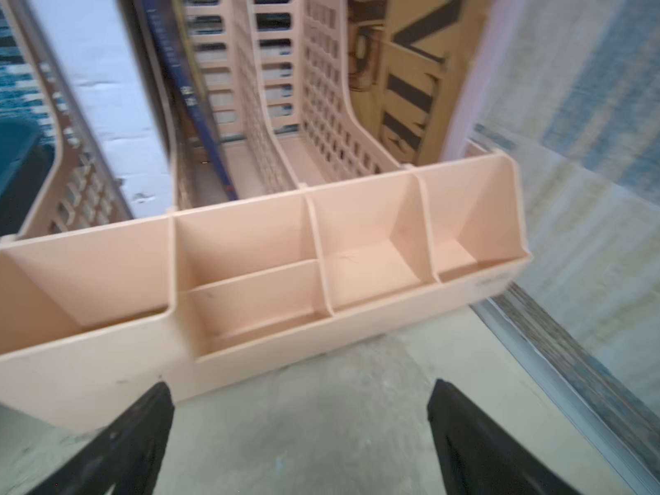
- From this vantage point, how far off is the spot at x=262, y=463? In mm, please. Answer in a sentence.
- Looking through the camera, the spot at x=262, y=463 is about 161mm away.
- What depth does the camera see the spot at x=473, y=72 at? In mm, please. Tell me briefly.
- The spot at x=473, y=72 lies at roughly 179mm from the camera.
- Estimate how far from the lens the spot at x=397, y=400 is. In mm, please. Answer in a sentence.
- In camera coordinates, the spot at x=397, y=400 has a depth of 195mm.
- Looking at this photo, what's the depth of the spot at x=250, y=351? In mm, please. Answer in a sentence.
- The distance from the camera to the spot at x=250, y=351 comes out to 161mm.
